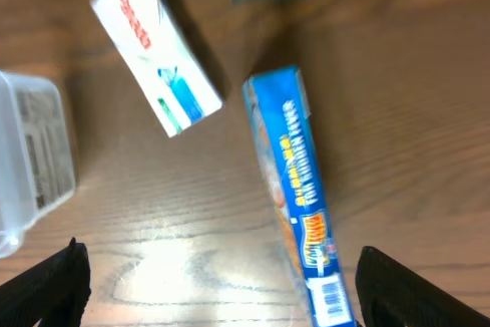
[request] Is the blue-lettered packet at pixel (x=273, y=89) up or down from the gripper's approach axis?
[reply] up
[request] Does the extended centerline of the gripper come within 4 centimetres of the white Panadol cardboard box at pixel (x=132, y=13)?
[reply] no
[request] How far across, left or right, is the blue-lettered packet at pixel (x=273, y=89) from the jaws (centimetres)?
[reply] 2.6 centimetres right
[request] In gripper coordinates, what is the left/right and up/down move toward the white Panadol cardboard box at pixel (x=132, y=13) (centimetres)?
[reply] 7.0 centimetres left, 6.5 centimetres up
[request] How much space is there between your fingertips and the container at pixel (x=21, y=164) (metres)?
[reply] 0.182 metres
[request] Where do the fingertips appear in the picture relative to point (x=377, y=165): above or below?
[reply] below
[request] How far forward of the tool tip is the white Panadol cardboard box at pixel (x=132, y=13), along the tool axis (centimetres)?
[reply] 19.6 centimetres
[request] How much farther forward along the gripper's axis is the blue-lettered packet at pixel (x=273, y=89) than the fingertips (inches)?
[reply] 4.0 inches
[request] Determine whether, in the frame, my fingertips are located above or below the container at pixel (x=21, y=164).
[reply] below
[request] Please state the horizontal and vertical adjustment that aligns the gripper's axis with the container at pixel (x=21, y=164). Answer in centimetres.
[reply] 13.5 centimetres left, 2.5 centimetres down
